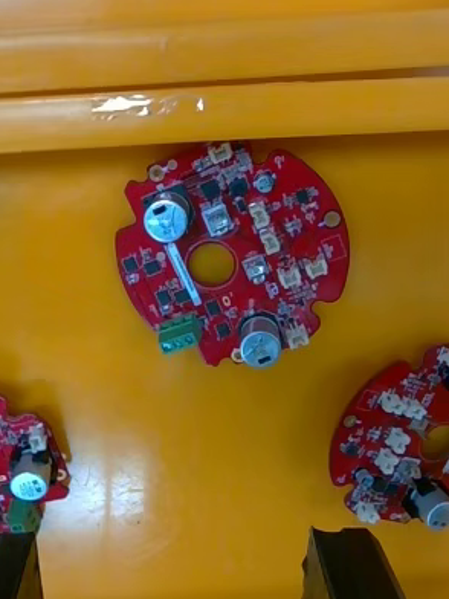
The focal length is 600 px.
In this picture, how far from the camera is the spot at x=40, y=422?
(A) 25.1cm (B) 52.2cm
A
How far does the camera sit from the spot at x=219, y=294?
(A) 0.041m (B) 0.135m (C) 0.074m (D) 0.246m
D
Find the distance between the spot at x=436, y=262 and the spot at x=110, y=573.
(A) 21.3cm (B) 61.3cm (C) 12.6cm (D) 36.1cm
A
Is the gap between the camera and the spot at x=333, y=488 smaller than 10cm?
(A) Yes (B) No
B
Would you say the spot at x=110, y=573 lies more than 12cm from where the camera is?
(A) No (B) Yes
B
